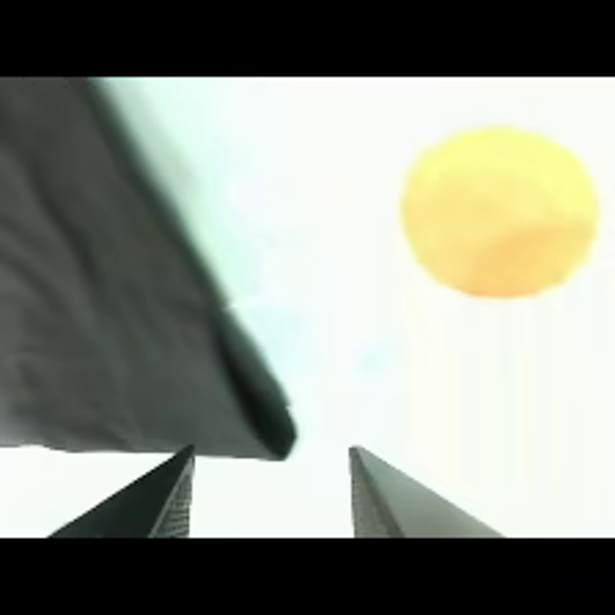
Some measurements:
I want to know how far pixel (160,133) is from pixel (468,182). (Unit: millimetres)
Approximately 84 millimetres
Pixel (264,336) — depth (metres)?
Approximately 0.21 metres
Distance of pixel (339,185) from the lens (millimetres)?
Approximately 157 millimetres
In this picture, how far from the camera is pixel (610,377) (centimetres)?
Approximately 16 centimetres
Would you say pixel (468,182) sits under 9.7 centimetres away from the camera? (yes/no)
No
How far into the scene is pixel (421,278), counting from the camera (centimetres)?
Approximately 16 centimetres
